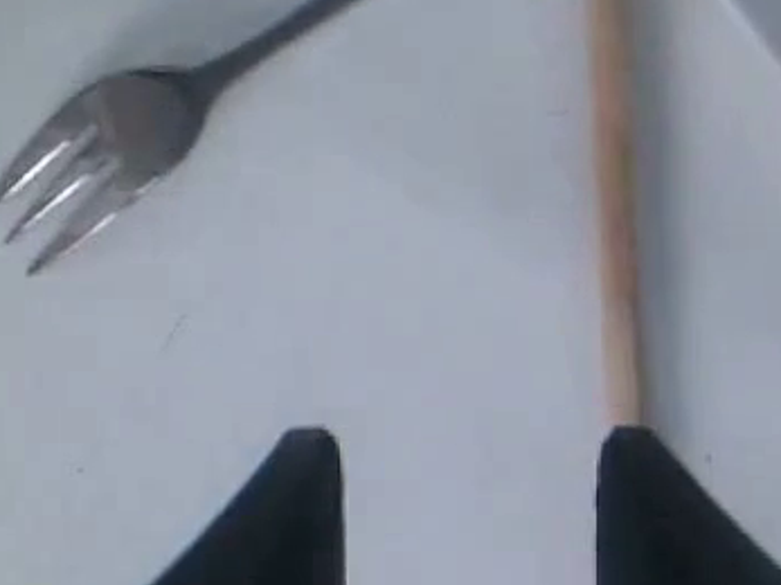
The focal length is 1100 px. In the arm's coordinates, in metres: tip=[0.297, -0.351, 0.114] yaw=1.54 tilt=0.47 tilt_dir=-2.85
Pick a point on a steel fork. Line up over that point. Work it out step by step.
Steel fork: at (100, 154)
Where the gripper would land: (537, 427)
Offset right in the picture ≈ -0.088 m
Offset up in the picture ≈ 0.052 m
Picture right, in the arm's axes = (cos(yaw), sin(yaw)) = (cos(1.54), sin(1.54)) = (0.031, 1.000)
Picture up, in the arm's axes = (-sin(yaw), cos(yaw)) = (-1.000, 0.031)
Move = offset right * picture right + offset up * picture up = -0.088 * (0.031, 1.000) + 0.052 * (-1.000, 0.031) = (-0.055, -0.086) m
Goal = tip + move = (0.297, -0.351) + (-0.055, -0.086) = (0.242, -0.437) m
Length of the move = sqrt((-0.055)^2 + (-0.086)^2) = 0.102 m
Lined up to begin with (within 0.02 m)? 0.102 >= 0.02, so no
